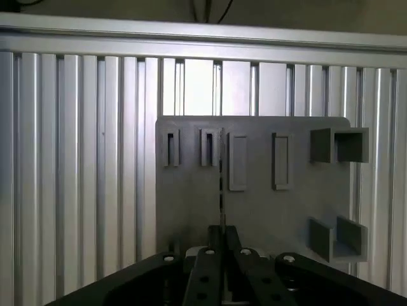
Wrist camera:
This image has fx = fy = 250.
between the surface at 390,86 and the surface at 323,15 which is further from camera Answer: The surface at 323,15
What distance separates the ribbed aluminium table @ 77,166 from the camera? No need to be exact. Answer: 0.25 meters
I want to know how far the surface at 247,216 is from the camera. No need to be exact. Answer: 0.26 meters
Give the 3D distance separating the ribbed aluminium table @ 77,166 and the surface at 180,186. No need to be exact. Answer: 0.11 meters
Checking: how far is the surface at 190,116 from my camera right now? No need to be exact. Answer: 0.25 meters
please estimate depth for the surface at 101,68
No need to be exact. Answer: 0.26 meters
